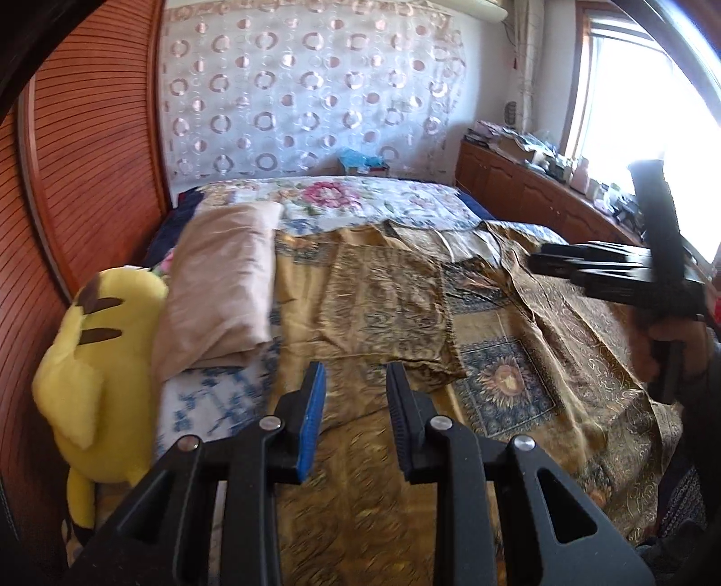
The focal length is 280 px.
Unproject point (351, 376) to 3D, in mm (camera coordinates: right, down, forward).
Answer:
(-5, 58, 204)

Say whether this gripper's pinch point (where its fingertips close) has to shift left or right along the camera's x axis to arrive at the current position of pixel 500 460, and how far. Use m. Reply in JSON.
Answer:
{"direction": "right", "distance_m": 0.041}

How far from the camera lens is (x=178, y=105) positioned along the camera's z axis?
4.162 feet

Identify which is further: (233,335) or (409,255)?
(409,255)

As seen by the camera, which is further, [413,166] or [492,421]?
[413,166]

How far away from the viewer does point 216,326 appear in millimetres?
192

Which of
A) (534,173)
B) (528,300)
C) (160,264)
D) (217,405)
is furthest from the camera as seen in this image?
(534,173)

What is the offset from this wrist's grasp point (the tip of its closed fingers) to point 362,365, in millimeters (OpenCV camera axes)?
(4, 17, 81)

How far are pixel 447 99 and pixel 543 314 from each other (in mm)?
2156

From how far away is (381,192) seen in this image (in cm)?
125.0

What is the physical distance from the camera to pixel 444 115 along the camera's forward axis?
1752 millimetres

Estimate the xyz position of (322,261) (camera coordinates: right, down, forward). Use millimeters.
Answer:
(-40, -43, 311)

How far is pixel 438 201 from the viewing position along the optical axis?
1272 mm

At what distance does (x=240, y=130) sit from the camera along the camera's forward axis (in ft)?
5.123

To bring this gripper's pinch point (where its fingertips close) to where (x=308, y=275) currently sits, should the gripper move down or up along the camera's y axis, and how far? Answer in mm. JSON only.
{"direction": "up", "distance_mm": 60}

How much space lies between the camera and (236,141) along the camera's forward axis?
5.280 ft

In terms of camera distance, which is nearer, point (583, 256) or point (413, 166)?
point (583, 256)

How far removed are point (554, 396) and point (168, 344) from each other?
0.341 metres

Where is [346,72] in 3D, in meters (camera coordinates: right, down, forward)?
(-0.079, -1.584, 1.454)

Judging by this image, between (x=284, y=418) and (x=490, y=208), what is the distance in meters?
2.142

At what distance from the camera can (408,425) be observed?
7.8cm

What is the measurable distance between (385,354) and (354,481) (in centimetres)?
10.5

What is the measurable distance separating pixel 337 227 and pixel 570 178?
1.780 m

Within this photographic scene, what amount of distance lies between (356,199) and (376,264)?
0.912 metres

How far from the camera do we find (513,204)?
158.4 cm

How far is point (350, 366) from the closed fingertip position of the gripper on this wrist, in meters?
0.081

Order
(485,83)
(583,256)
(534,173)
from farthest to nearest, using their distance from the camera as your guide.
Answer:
(485,83), (534,173), (583,256)
